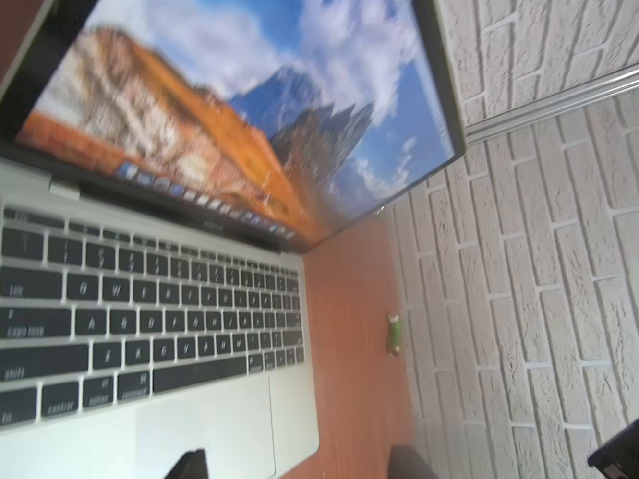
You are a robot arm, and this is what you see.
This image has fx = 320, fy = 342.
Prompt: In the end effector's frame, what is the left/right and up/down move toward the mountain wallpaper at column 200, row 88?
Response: 5.1 centimeters left; 9.3 centimeters up

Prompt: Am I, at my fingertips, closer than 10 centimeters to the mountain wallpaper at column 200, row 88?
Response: no

